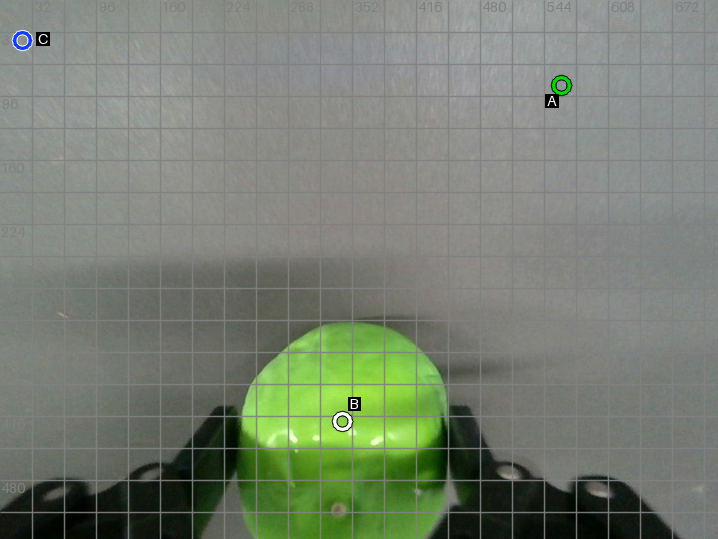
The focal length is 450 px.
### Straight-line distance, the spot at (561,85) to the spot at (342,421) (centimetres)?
roughly 13.7 cm

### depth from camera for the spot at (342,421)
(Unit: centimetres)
Maybe 12.5 cm.

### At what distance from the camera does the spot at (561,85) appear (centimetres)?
15.7 cm from the camera.

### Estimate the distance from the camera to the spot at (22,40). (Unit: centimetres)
Somewhere near 15.7 cm.

